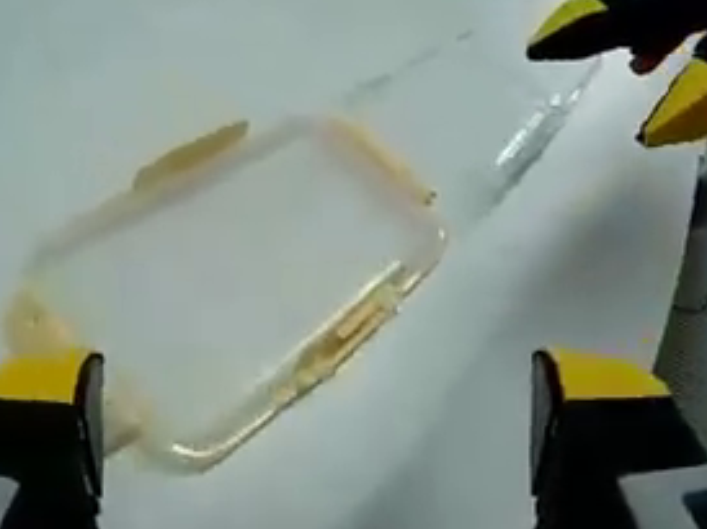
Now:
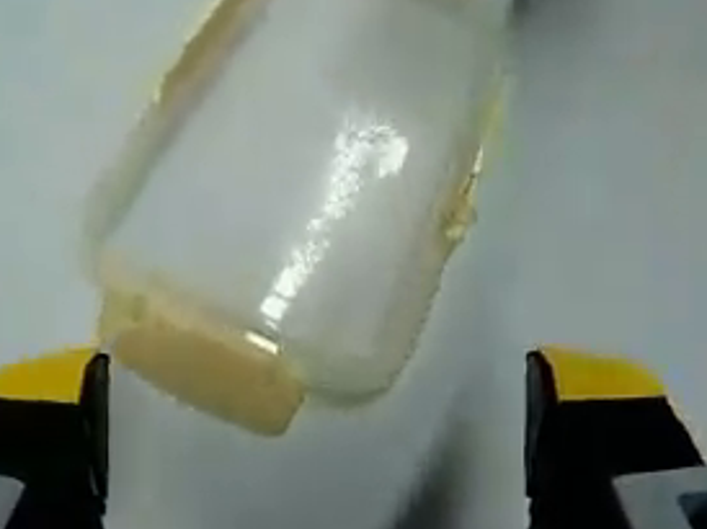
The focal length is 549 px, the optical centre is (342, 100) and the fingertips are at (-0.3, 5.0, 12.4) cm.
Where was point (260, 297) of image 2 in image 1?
[138, 358]
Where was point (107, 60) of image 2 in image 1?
[109, 145]
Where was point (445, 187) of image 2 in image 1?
[324, 346]
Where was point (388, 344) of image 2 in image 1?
[212, 439]
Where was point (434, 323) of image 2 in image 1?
[260, 444]
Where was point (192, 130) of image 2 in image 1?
[146, 224]
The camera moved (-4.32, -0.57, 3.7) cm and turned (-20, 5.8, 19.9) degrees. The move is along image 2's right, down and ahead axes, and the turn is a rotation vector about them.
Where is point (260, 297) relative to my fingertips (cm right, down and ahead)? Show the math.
Same point in image 1: (138, 358)
Lens distortion: too large to triangulate
Depth by eye ≈ 15.7 cm
Right of the camera ≈ -2.5 cm
Down from the camera ≈ 5.9 cm
Offset = (right, down, depth) − fingertips = (-2.5, 5.9, 15.7) − (-0.3, 5.0, 12.4) = (-2.2, 0.9, 3.3) cm
Between the fingers? no
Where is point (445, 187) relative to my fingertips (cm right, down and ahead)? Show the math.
Same point in image 1: (324, 346)
Lens distortion: large, but it mostly cancels out here
With the camera's turn undone = (324, 346) rotated by (20, -5.8, -19.9) degrees = (319, 145)
Parallax in x = 319 − 445 = -126 px
Pixels from centre = 319 − 342 = -23 px
Depth = (focal length × move right − pixels from centre × move ahead) / parallax = (549 × (-4.32) − (-23) × 3.7) / (-126) = (-2371.68 − (-85.1)) / (-126) = -2286.58 / (-126) = 18.1 cm
Right of the camera = (x − centre x) × depth / focal length = (445 − 342) × 18.1 / 549 = 3.4 cm
Down from the camera = (y − centre y) × depth / focal length = (187 − 100) × 18.1 / 549 = 2.9 cm
Offset = (right, down, depth) − fingertips = (3.4, 2.9, 18.1) − (-0.3, 5.0, 12.4) = (3.7, -2.1, 5.7) cm
Between the fingers? no
